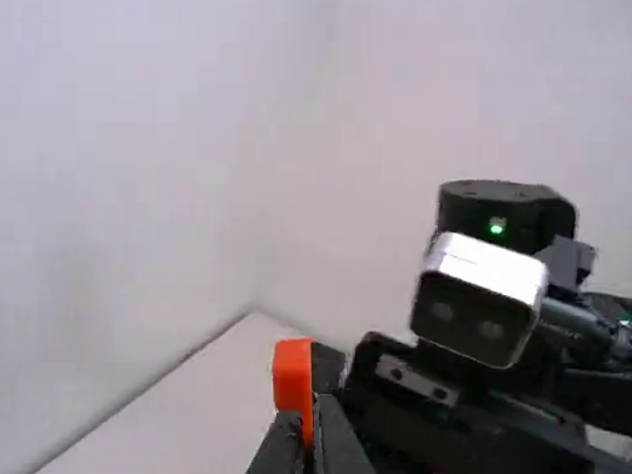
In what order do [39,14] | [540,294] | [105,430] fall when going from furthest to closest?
[105,430], [39,14], [540,294]

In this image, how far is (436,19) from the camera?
0.84 m

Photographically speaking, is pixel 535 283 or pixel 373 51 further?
pixel 373 51

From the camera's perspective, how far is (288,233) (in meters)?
1.03

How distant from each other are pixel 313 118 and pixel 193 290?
406 mm

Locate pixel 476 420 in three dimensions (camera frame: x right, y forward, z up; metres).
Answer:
(0.064, 0.194, -0.074)

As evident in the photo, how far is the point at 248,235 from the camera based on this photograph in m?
0.93

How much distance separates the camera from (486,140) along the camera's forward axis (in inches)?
33.75

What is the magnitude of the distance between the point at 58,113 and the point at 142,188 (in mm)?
159

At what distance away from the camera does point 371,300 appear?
3.290 feet

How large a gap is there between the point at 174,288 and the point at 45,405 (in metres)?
0.24

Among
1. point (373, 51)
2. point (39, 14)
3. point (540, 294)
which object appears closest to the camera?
point (540, 294)

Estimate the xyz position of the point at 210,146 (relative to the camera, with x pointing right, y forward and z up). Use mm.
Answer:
(-151, 702, 129)

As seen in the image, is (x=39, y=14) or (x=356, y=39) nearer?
(x=39, y=14)

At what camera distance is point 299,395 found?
0.266 feet

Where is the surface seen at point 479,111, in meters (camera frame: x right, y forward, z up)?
(0.283, 0.851, 0.216)

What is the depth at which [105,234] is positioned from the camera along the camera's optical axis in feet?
1.86

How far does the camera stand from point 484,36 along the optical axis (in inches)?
32.38

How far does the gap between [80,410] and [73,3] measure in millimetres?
500

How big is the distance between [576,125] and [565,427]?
73.7 centimetres

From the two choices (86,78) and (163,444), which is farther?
(163,444)

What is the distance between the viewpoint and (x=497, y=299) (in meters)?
0.16

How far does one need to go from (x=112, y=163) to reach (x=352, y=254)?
56.1 centimetres
